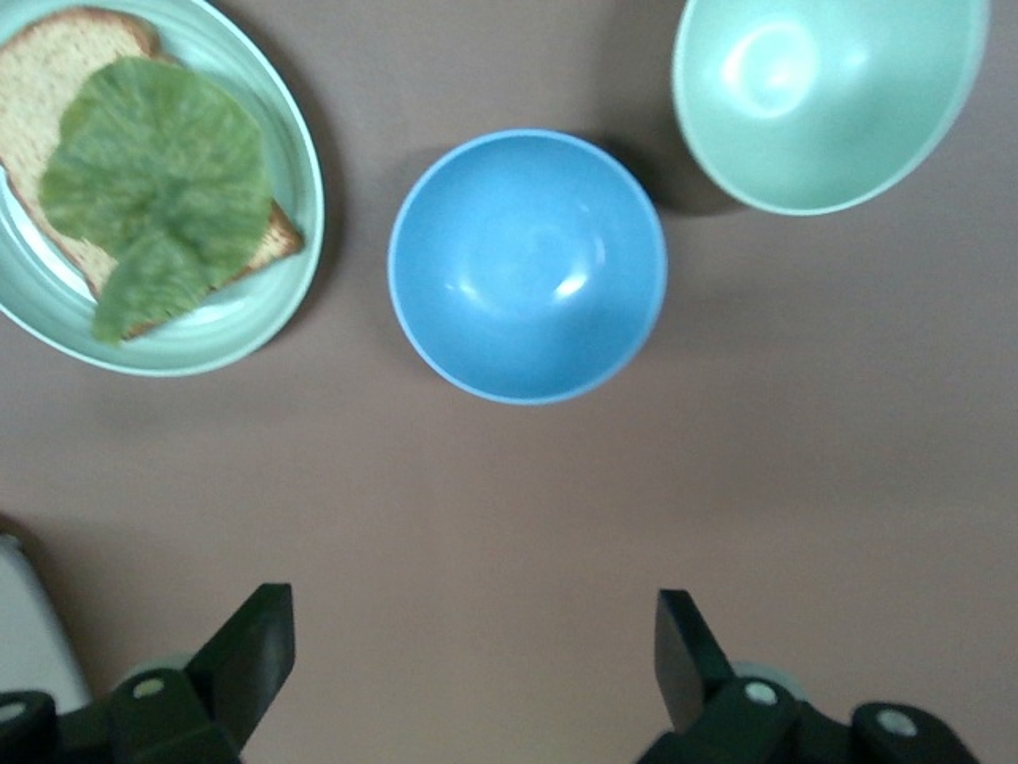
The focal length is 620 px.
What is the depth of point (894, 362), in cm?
38.4
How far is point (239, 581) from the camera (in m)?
0.428
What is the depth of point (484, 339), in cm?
34.5
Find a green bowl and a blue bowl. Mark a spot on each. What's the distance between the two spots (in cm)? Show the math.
Green bowl: pixel (812, 102), depth ≈ 31.5 cm
Blue bowl: pixel (528, 261), depth ≈ 34.9 cm
Offset across the image ≈ 16.4 cm
Depth offset = 34.9 - 31.5 = 3.4 cm
Total distance = √(offset across the image² + depth offset²) = √(16.4² + 3.4²) = 16.7 cm
